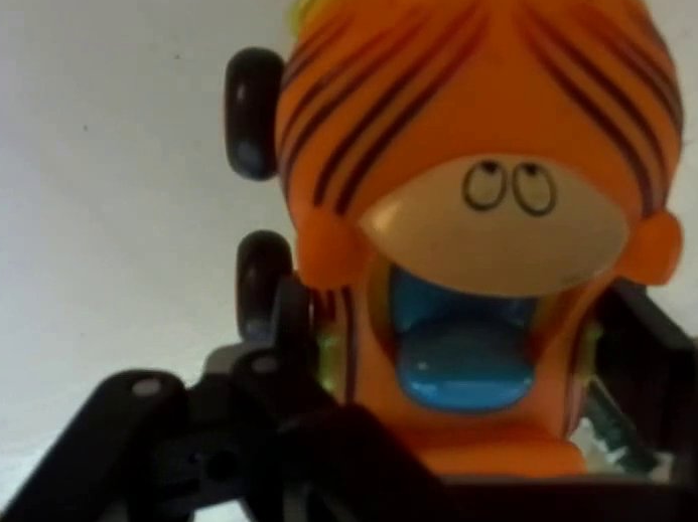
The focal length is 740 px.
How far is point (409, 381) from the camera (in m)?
0.134
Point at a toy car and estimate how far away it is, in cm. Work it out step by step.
Position in the image: (459, 125)
Edges: (285, 199), (665, 202)
Apparent size = √((665 − 285)² + (202 − 199)²) = 380 px
Physical size ≈ 6.6 cm
Depth = focal length × physical size / apparent size = 740 × 6.6 / 380 = 12.9 cm
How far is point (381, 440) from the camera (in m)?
0.095
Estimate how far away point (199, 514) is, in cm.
26.6
